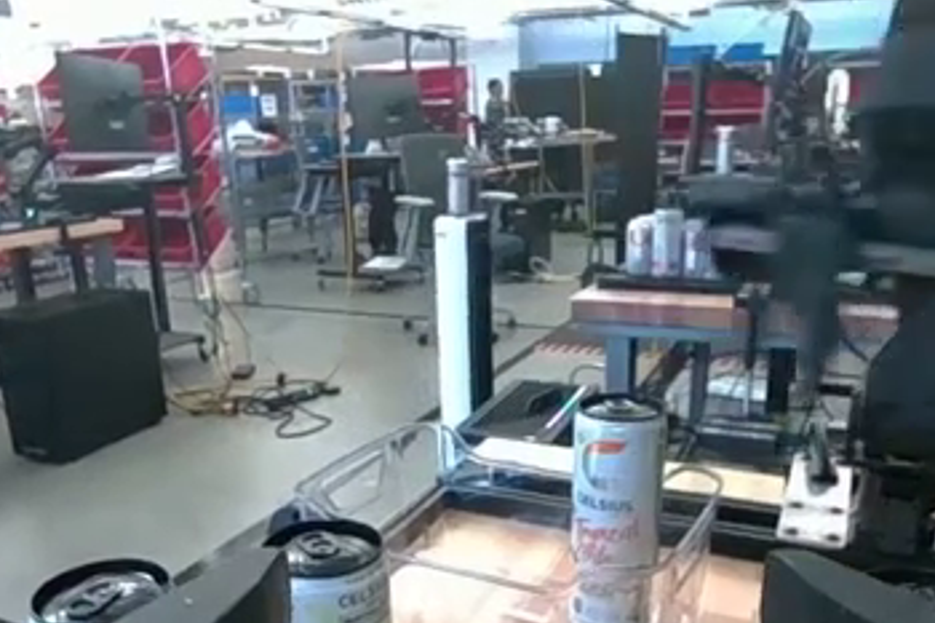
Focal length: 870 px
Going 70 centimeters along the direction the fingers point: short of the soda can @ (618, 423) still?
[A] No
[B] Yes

A

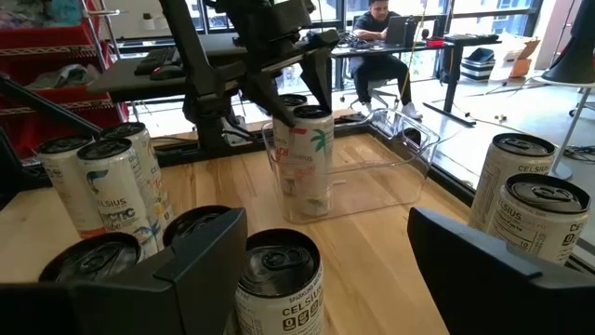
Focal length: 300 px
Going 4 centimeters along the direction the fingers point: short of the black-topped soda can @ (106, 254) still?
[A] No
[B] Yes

B

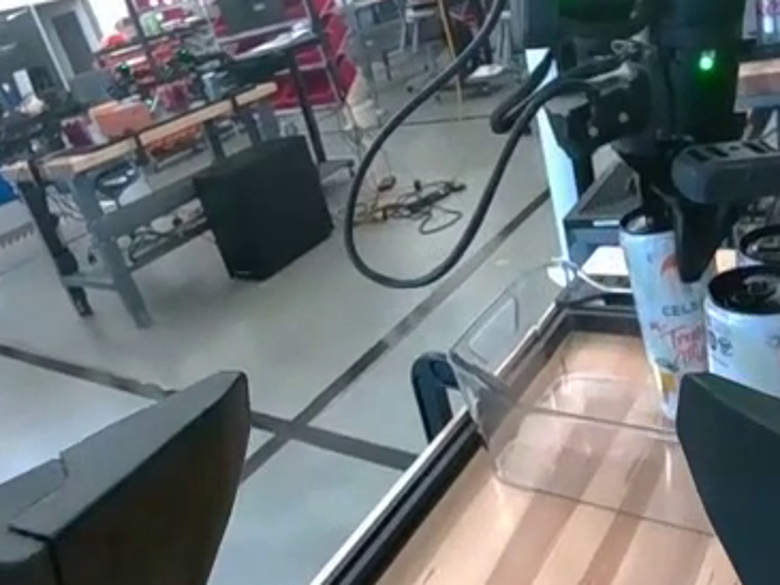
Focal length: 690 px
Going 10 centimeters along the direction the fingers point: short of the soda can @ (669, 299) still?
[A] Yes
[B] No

A

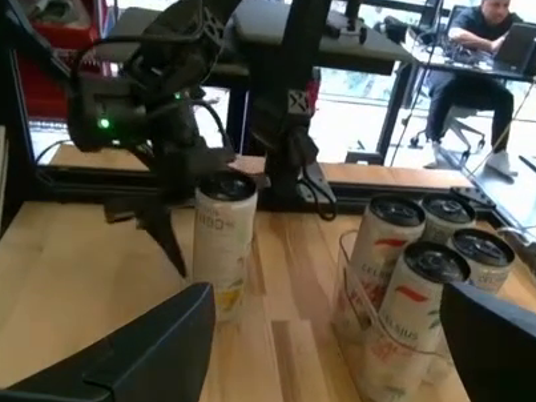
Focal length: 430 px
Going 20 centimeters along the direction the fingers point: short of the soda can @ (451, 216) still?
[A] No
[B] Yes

B

